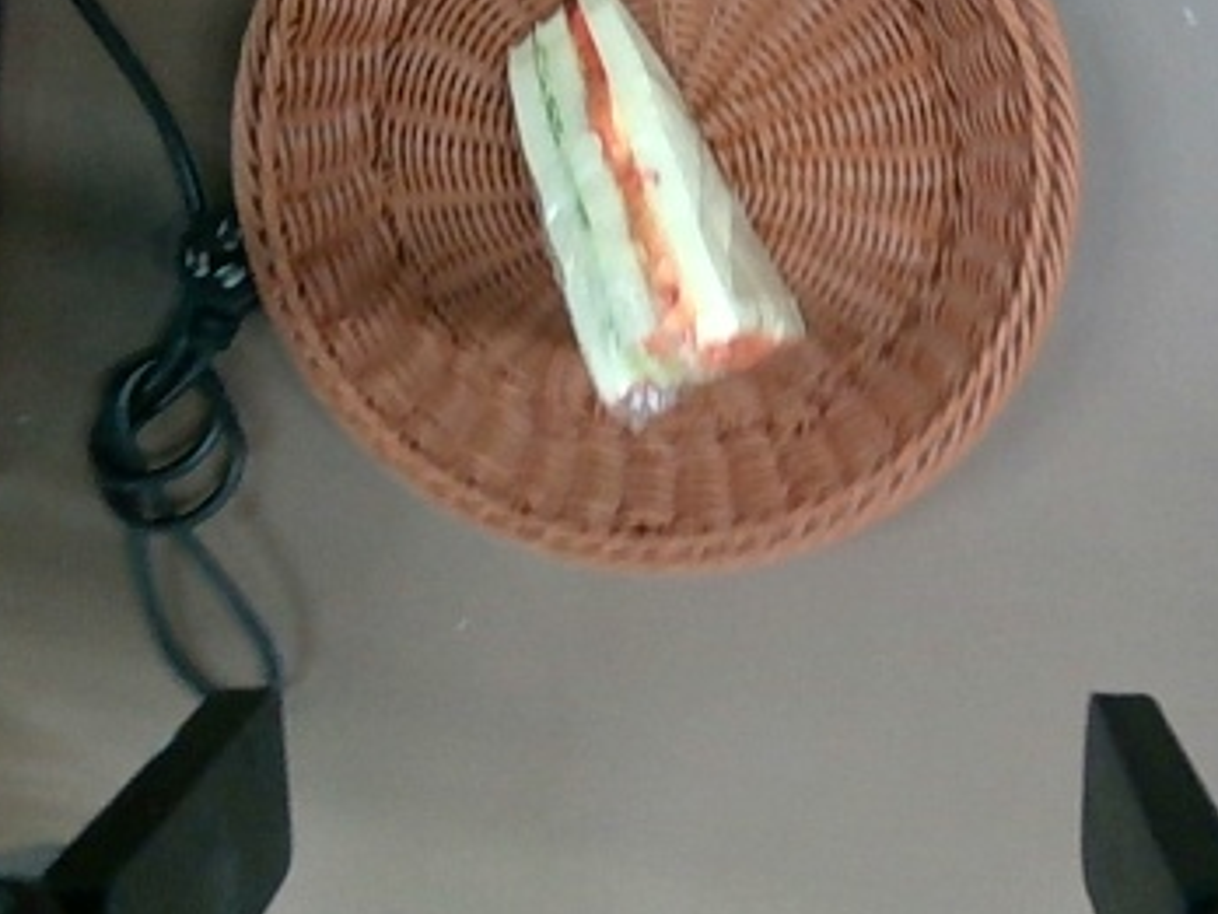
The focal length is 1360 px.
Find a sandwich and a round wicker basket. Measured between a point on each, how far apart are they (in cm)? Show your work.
Sandwich: pixel (649, 215), depth ≈ 43.0 cm
Round wicker basket: pixel (950, 15), depth ≈ 47.9 cm
Gap across the image ≈ 12.4 cm
Depth gap = 47.9 − 43.0 = 4.9 cm
Total distance = √(gap across the image² + depth gap²) = √(12.4² + 4.9²) = 13.3 cm
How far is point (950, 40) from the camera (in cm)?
48.7
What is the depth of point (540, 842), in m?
0.61
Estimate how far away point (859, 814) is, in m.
0.60
